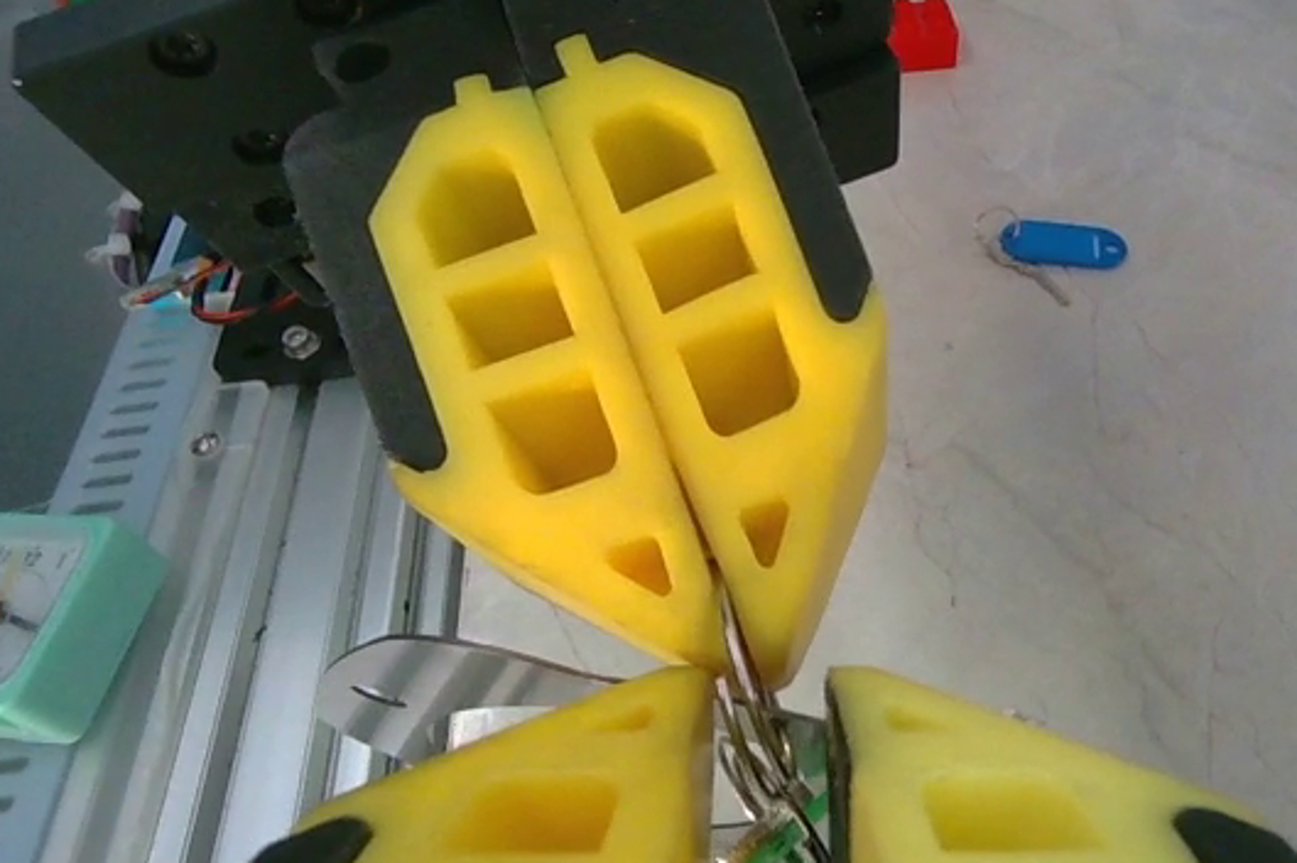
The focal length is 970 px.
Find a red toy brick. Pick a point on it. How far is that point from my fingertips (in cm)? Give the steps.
Where the fingertips would meet: pixel (771, 717), depth ≈ 9.3 cm
Red toy brick: pixel (923, 42), depth ≈ 45.6 cm
Forward = object depth − fingertip depth = 45.6 − 9.3 = 36.3 cm
Right of the fingertips ≈ 7.8 cm
Down from the fingertips ≈ -18.2 cm
Distance = √(forward² + right² + down²) = √(36.3² + 7.8² + (-18.2)²) = 41.3 cm
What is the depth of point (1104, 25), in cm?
48.2
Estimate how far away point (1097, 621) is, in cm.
28.7
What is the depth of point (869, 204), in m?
0.41
